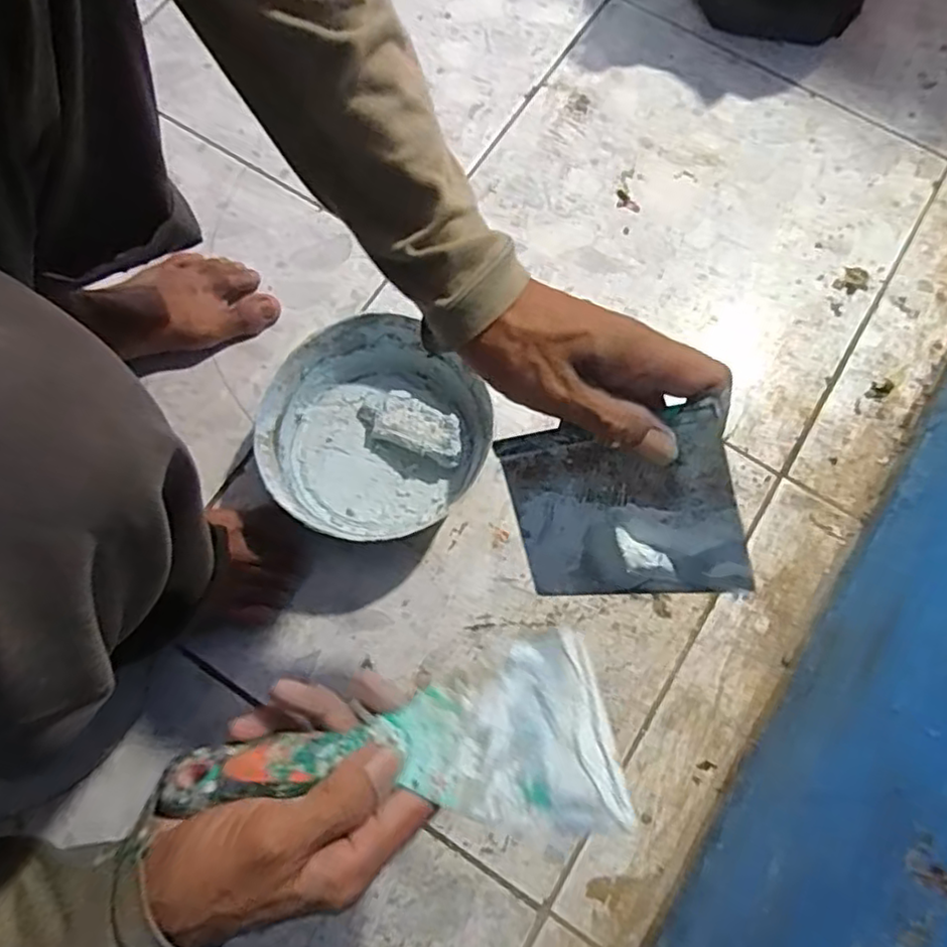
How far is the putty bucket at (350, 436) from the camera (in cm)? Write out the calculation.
Edges: (253, 428), (492, 426)
Actual size across the view: about 20.0 cm
Apparent size = sqrt((492 - 253)^2 + (428 - 426)^2) = 239 px
Focal length: about 670 px
Depth = focal length * actual size / apparent size = 670 * 20.0 / 239 = 56.1 cm
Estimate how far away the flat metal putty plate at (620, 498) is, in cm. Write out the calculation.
Edges: (508, 493), (734, 493)
Actual size across the view: about 11.1 cm
Apparent size = 734 - 508 = 226 px
Depth = focal length * actual size / apparent size = 670 * 11.1 / 226 = 32.9 cm
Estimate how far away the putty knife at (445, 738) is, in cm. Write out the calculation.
Edges: (153, 796), (630, 796)
Actual size across the view: about 21.7 cm
Apparent size = 630 - 153 = 477 px
Depth = focal length * actual size / apparent size = 670 * 21.7 / 477 = 30.5 cm
